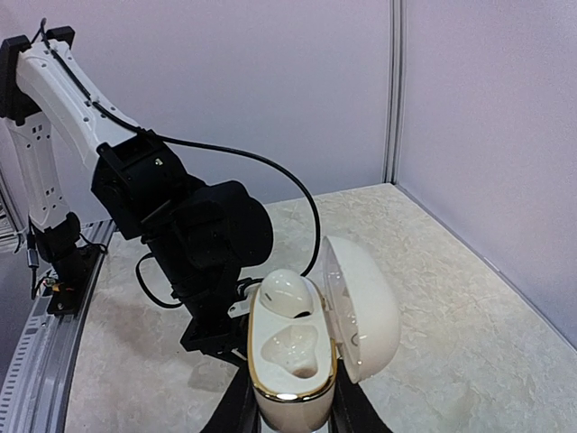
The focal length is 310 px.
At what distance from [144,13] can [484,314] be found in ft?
2.70

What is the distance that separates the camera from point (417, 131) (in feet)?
2.20

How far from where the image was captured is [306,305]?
8.4cm

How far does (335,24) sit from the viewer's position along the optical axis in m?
0.60

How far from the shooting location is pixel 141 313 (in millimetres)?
432

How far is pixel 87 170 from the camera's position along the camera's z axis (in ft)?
0.76

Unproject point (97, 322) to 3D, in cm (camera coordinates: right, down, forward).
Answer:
(-30.9, 17.2, 40.8)

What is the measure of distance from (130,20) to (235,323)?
0.61 m

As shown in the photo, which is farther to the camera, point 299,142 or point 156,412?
point 299,142

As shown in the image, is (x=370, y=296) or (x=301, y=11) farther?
(x=301, y=11)

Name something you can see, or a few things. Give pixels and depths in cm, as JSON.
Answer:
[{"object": "lid", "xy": [365, 307], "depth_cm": 7.0}, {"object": "open white charging case", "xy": [293, 356], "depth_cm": 7.2}]

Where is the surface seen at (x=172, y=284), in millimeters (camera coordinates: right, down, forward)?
(-116, 69, 285)

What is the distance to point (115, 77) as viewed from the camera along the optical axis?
53.4 cm

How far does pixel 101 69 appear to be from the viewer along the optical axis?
51.6cm

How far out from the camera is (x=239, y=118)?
2.159 feet

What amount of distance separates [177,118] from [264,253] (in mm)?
492

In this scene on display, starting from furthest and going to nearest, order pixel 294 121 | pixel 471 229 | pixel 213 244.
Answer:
pixel 294 121, pixel 471 229, pixel 213 244

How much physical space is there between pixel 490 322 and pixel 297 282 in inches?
17.26
